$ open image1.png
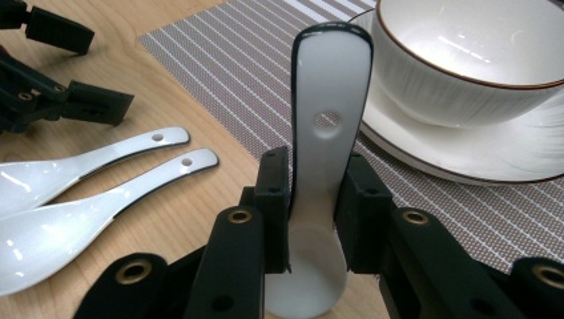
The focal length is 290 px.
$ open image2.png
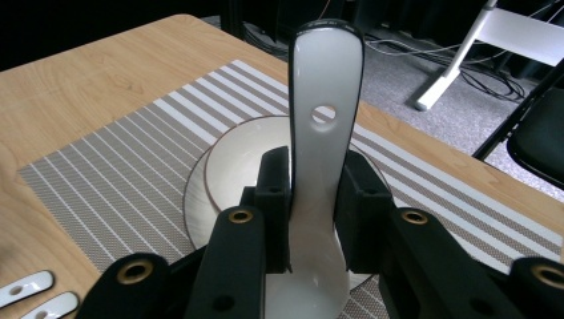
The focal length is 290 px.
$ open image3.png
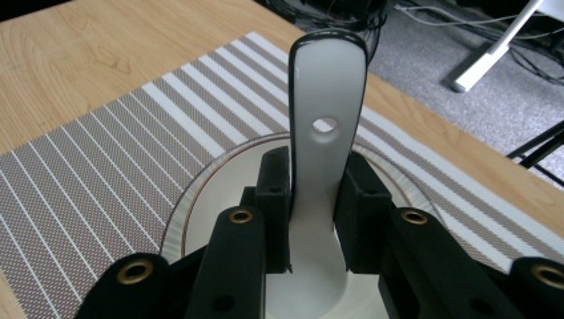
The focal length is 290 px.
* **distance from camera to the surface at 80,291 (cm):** 18.0
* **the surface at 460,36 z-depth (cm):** 150.3
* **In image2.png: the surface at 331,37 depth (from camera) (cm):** 7.1
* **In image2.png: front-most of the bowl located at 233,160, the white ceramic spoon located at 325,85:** white ceramic spoon
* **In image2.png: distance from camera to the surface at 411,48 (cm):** 177.9
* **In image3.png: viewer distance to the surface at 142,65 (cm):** 30.0
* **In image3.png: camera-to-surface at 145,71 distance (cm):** 29.6
